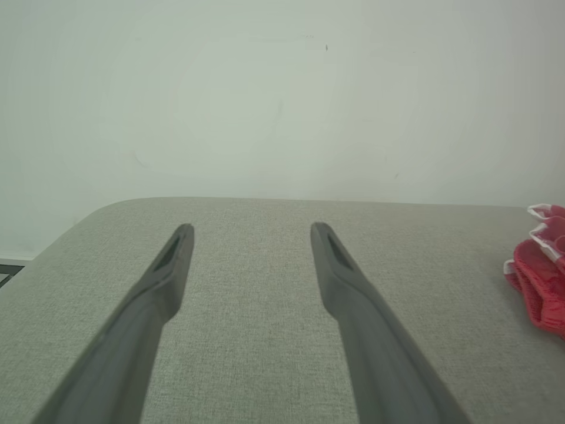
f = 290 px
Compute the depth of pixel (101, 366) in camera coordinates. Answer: About 5.3 centimetres.
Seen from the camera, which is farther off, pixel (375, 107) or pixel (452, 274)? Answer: Pixel (375, 107).
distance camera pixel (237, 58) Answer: About 56.8 centimetres.
